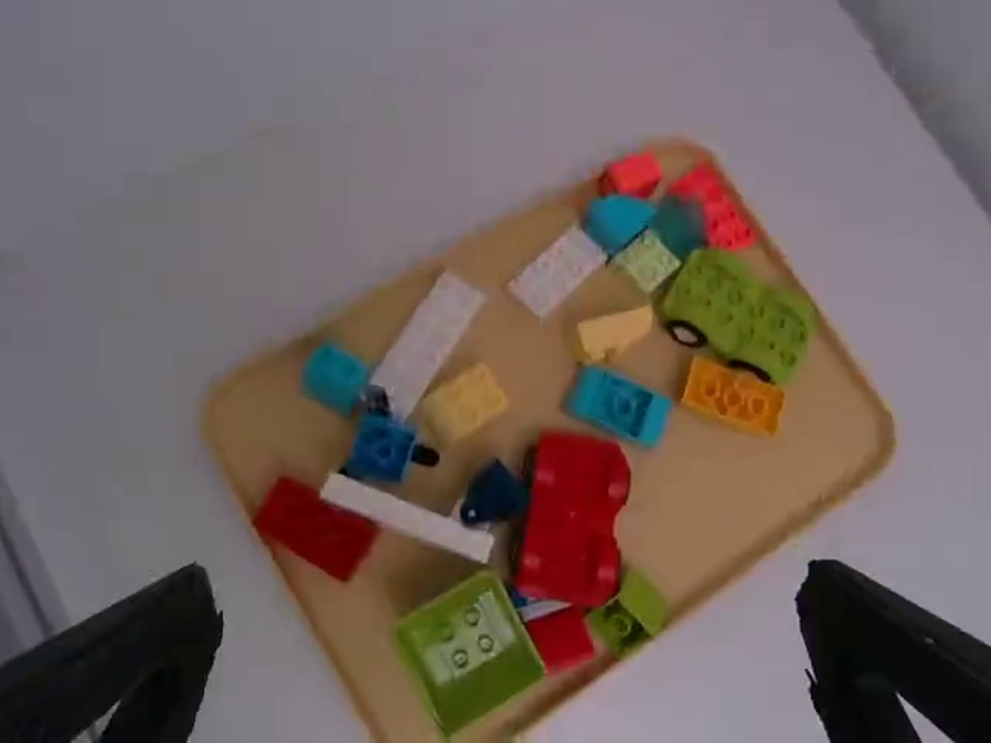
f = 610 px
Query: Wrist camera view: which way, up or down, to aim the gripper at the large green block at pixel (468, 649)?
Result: down
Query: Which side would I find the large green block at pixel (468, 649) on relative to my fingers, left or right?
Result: left
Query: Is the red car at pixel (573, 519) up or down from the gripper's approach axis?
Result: down
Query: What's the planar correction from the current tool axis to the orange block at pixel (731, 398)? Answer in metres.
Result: right: 0.139 m, then down: 0.106 m
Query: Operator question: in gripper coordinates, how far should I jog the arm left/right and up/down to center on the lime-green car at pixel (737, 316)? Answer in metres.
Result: right: 0.146 m, then down: 0.062 m
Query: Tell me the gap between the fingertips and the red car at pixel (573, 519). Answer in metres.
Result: about 0.260 m
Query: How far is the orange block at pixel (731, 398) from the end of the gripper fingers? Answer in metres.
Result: about 0.317 m
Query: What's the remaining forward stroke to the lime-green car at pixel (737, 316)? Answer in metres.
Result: about 0.293 m
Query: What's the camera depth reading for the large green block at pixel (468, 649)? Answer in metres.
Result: about 0.336 m
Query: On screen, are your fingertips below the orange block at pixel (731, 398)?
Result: yes
